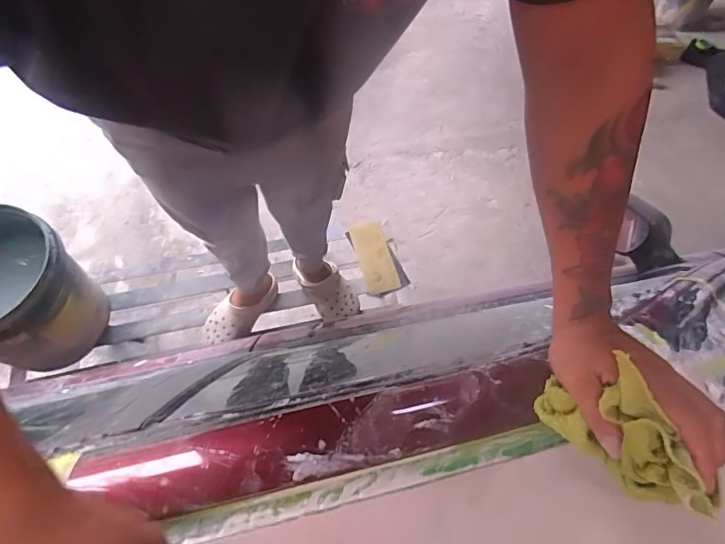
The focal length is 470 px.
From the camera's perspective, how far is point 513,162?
2.597 metres

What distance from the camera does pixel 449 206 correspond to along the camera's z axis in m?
2.329

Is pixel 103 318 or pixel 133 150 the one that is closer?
pixel 133 150

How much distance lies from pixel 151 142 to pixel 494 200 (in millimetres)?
2018

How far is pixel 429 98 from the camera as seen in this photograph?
2.669m

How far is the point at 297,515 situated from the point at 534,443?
19.8 cm

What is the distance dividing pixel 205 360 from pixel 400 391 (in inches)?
23.39

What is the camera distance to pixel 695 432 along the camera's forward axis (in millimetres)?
325

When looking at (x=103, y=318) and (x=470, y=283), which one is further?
(x=470, y=283)

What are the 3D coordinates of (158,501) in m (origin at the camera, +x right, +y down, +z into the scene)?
(-0.146, 0.165, 0.344)

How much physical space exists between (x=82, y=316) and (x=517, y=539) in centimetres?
114.2

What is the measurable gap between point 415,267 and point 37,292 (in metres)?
1.523

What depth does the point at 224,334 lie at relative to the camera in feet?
3.952

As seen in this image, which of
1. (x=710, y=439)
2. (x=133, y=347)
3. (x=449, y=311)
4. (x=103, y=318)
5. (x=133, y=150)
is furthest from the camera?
(x=133, y=347)

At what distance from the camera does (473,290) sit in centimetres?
211.5

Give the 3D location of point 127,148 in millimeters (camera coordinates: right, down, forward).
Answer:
(-314, -165, 626)

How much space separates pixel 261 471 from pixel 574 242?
30.2cm

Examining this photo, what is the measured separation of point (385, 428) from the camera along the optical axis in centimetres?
38.1

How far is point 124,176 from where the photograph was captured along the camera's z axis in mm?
2442

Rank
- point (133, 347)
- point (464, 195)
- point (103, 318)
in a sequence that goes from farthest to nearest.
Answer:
point (464, 195) > point (133, 347) > point (103, 318)

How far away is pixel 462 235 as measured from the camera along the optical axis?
226.2cm

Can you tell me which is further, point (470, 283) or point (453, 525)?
point (470, 283)

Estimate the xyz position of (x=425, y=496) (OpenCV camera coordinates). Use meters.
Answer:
(0.048, 0.169, 0.355)
